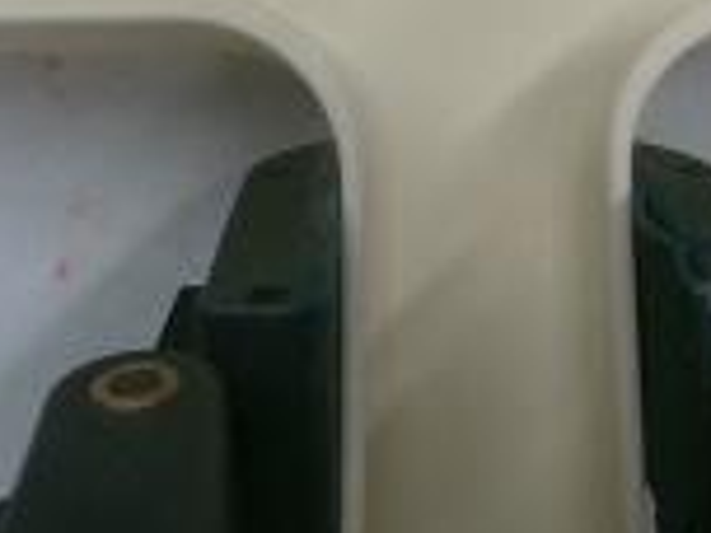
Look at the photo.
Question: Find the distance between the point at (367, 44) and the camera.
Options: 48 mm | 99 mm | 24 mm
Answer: 99 mm

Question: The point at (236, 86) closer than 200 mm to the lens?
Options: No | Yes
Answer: Yes

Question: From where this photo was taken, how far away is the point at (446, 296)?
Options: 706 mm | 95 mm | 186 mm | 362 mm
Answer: 95 mm

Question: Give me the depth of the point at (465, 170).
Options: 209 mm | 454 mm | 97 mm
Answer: 97 mm

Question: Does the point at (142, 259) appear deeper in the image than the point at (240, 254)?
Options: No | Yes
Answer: Yes

